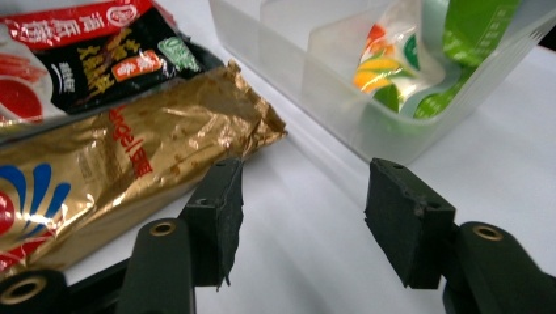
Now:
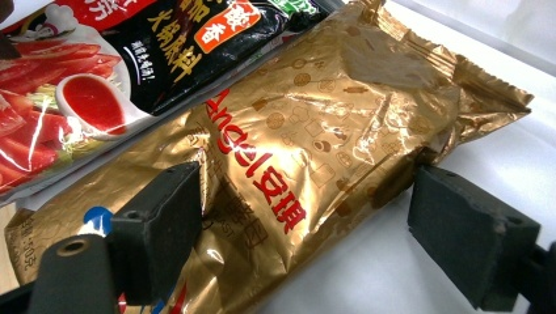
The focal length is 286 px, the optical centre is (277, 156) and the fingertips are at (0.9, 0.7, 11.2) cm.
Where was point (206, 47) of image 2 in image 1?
[119, 77]
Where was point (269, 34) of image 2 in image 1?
[166, 77]
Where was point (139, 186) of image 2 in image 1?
[45, 156]
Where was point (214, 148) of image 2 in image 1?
[108, 137]
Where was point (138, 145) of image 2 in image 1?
[51, 133]
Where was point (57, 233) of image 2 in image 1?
out of view
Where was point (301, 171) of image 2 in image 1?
[156, 148]
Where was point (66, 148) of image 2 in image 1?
out of view
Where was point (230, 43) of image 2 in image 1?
[136, 78]
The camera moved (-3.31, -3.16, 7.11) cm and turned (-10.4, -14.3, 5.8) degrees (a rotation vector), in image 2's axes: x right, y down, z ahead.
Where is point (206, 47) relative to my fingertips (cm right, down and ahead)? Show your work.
In image 1: (119, 77)
Lens distortion: small, but the point shifts too little to triangulate reliably
Estimated depth ≈ 13.3 cm
Right of the camera = (x - centre x) · depth / focal length = (206 - 277) · 13.3 / 286 = -3.3 cm
Down from the camera = (y - centre y) · depth / focal length = (47 - 156) · 13.3 / 286 = -5.1 cm
From the fingertips = (right, down, depth) - fingertips = (-3.3, -5.1, 13.3) - (0.9, 0.7, 11.2) = (-4.2, -5.8, 2.1) cm
If I closed now, would that point be between the fingertips? no
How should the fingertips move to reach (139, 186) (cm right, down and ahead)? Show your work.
In image 1: (45, 156)
Lens distortion: small
Without the rotation = (45, 156) rotated by (10.4, 14.3, -5.8) degrees = (142, 124)
Disparity in y = 124 - 186 = -62 px
Pixels from centre = 124 - 156 = -32 px
Depth = (focal length · move down - pixels from centre · move ahead) / disparity = (286 · (-3.16) - (-32) · 7.11) / (-62) = (-903.76 - (-227.52)) / (-62) = -676.24 / (-62) = 10.9 cm
Right of the camera = (x - centre x) · depth / focal length = (139 - 277) · 10.9 / 286 = -5.3 cm
Down from the camera = (y - centre y) · depth / focal length = (186 - 156) · 10.9 / 286 = 1.1 cm
From the fingertips = (right, down, depth) - fingertips = (-5.3, 1.1, 10.9) - (0.9, 0.7, 11.2) = (-6.2, 0.4, -0.3) cm
If I closed now, would that point be between the fingertips? no
